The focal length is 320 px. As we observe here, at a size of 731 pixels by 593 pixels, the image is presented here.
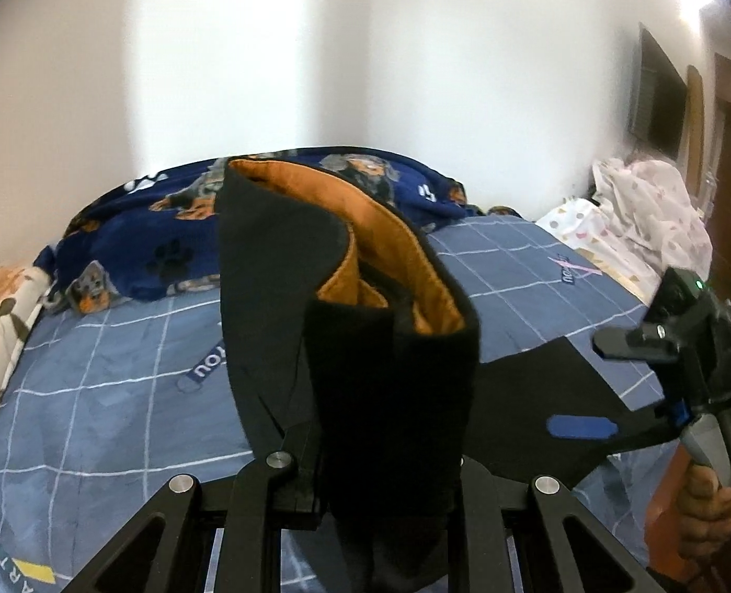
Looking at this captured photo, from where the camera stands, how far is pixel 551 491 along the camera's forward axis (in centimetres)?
5.8

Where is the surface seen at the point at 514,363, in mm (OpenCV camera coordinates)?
(174, 76, 340)

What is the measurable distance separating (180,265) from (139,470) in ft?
1.01

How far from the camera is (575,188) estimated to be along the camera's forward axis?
988 millimetres

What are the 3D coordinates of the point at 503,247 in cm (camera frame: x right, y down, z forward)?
(28.6, -10.3, 62.1)

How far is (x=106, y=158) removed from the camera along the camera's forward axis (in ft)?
1.42

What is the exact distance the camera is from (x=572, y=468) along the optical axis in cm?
22.8

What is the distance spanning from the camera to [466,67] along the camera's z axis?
615 millimetres

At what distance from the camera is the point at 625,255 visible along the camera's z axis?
0.77 m

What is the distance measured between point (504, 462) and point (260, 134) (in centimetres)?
65.8

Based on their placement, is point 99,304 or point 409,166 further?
point 409,166

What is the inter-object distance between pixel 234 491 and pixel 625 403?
42.6 centimetres

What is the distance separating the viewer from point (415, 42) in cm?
54.6

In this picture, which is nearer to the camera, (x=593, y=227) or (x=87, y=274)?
(x=87, y=274)

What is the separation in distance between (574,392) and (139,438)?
1.586ft

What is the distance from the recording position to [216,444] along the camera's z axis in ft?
0.85

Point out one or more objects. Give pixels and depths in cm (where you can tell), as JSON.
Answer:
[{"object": "black pants", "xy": [393, 379]}, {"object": "blue checked bed", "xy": [100, 405], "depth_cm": 27.0}]
